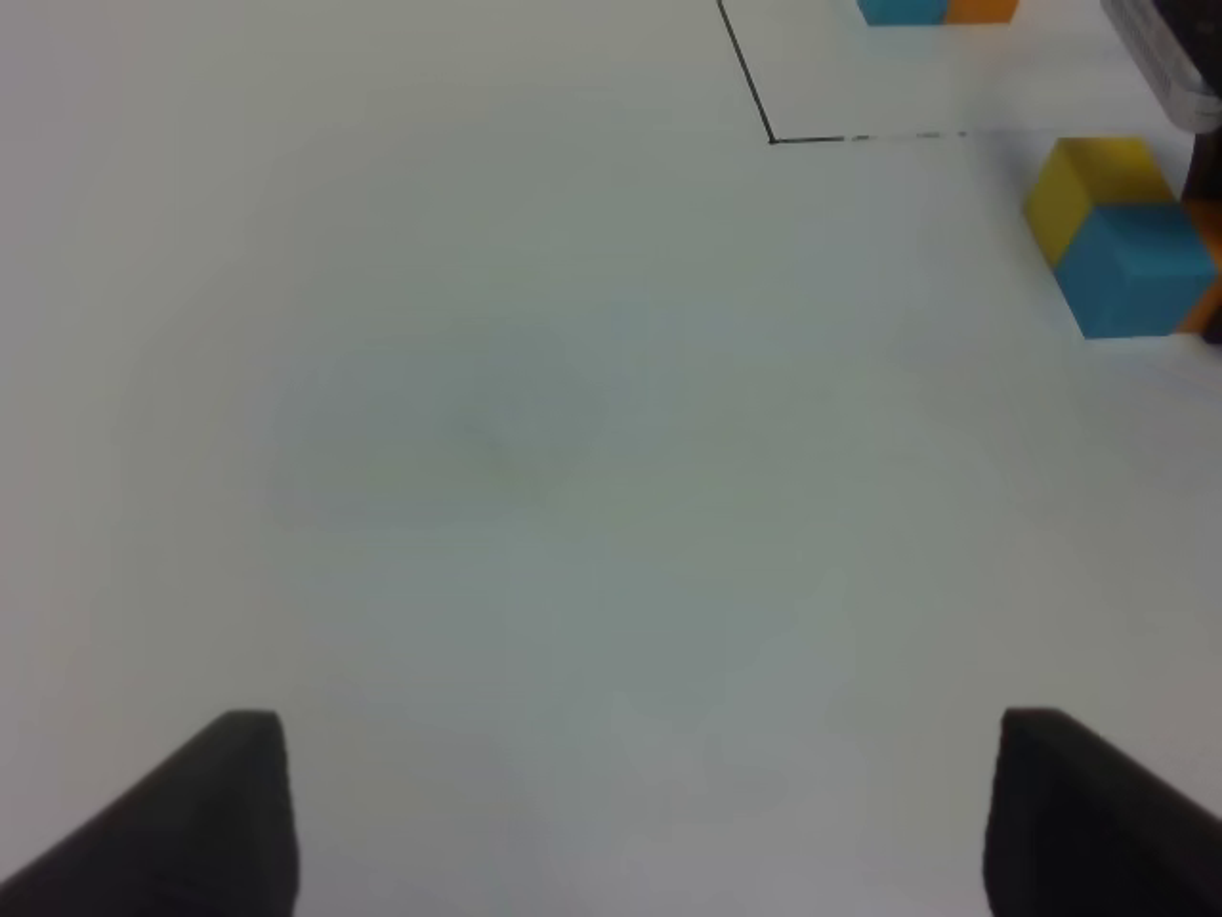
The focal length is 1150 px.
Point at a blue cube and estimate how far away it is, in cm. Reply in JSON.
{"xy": [1135, 268], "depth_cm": 45.3}
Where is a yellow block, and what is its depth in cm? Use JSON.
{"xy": [1089, 172], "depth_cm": 48.3}
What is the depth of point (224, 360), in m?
0.41
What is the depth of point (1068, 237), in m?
0.49
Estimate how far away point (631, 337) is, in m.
0.45
